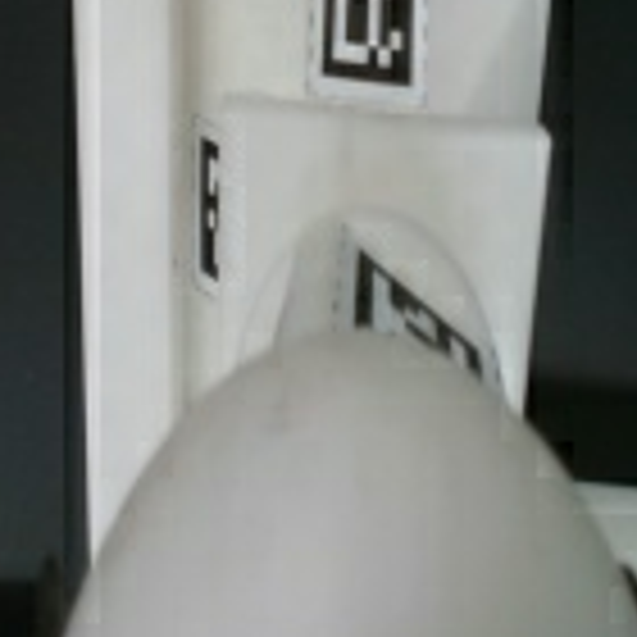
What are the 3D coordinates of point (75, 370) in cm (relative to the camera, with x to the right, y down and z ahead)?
(-6.9, 0.8, 20.1)

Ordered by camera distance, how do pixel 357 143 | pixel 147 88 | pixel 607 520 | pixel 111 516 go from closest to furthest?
1. pixel 357 143
2. pixel 147 88
3. pixel 111 516
4. pixel 607 520

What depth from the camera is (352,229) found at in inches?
4.80

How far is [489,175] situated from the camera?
121 millimetres

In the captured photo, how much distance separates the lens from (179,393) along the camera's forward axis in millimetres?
177

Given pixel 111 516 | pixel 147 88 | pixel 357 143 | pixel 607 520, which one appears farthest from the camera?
pixel 607 520

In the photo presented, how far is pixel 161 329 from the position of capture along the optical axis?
0.166 m

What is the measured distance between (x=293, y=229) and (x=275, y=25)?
50 millimetres

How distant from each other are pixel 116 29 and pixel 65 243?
55 millimetres

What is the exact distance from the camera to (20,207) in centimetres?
19.0

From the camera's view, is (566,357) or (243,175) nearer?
(243,175)

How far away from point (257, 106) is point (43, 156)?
93mm

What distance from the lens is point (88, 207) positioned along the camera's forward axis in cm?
15.9

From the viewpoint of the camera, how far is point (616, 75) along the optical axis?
182 mm

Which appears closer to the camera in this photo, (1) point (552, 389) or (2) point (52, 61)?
(2) point (52, 61)

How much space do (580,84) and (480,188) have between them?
7.5 cm

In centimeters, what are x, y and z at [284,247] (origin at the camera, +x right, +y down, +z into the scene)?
(-0.6, -0.7, 12.3)

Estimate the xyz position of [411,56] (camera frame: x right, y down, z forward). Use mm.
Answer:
(21, -33, 159)

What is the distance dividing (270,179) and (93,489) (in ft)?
0.263

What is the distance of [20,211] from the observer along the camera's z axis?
190 mm

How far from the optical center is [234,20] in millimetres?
165

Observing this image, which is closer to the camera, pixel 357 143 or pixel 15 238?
pixel 357 143
